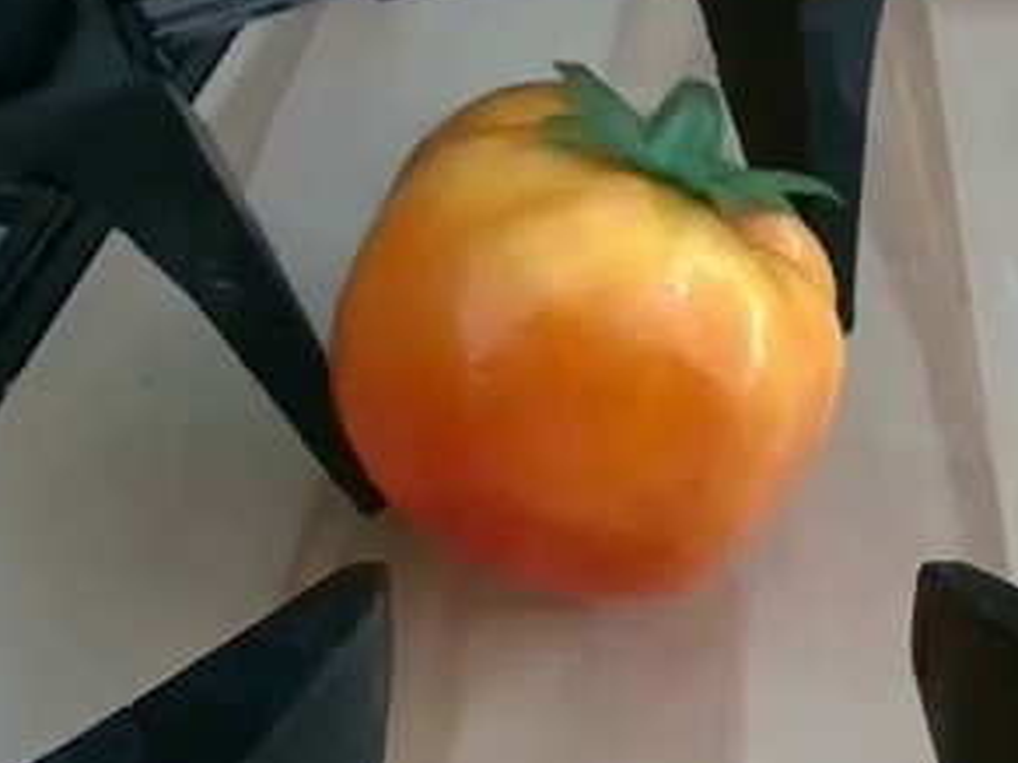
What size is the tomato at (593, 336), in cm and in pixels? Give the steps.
True span ≈ 7.6 cm
Edge pixels: (468, 556), (720, 115)
Span in pixels = √((720 - 468)² + (556 - 115)²) = 508 px
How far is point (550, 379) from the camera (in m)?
0.156
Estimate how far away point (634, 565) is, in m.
0.174
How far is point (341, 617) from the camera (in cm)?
9.1
